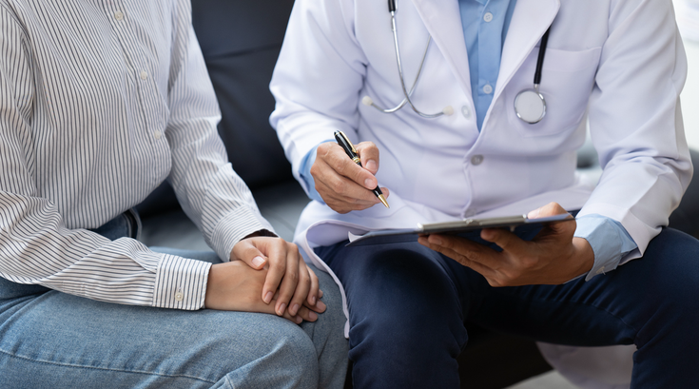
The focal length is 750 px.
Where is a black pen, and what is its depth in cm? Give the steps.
Location: (357, 160)
Opposite edges: (337, 131), (389, 207)
Apparent size = √((389 - 337)² + (207 - 131)²) = 92 px
Physical size ≈ 11.5 cm
Distance = focal length · physical size / apparent size = 750 · 11.5 / 92 = 93.8 cm
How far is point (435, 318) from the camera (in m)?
0.870
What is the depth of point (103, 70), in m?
0.910
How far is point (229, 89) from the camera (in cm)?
135.9
